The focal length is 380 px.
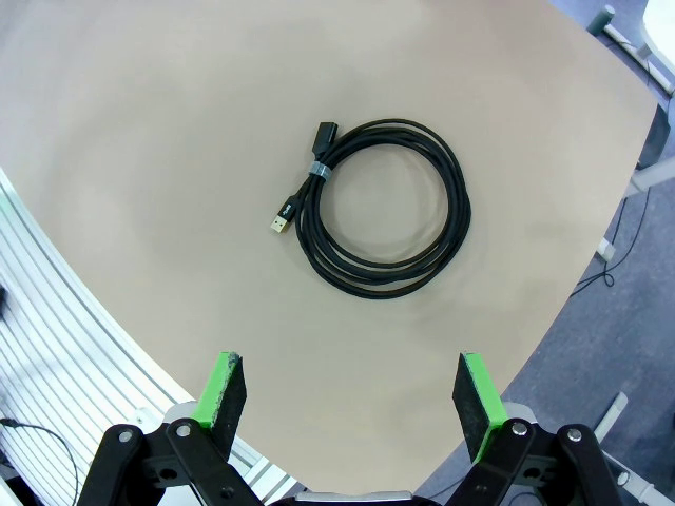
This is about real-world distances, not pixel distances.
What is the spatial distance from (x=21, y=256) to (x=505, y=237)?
75.6cm

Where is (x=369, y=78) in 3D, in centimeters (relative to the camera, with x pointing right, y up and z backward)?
(3.1, 18.1, -34.4)

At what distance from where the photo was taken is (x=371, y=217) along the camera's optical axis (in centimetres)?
33.6

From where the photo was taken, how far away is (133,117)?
360mm

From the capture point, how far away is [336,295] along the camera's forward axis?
33.4 cm

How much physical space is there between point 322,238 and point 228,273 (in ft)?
0.314

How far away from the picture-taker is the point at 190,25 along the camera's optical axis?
1.191 feet

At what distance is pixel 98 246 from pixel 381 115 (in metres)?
0.323

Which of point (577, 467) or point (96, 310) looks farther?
point (96, 310)

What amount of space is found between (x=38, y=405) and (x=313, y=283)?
1.968 feet

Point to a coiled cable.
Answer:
(385,211)

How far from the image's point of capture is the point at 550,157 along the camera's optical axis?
32.8cm

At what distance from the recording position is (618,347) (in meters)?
1.107

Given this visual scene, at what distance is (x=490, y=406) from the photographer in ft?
0.314

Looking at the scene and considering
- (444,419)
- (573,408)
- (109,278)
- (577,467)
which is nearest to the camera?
(577,467)

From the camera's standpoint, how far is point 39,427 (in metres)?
0.500

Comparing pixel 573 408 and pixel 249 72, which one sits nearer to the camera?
pixel 249 72

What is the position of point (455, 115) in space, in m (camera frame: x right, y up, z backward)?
(0.112, 0.142, -0.336)
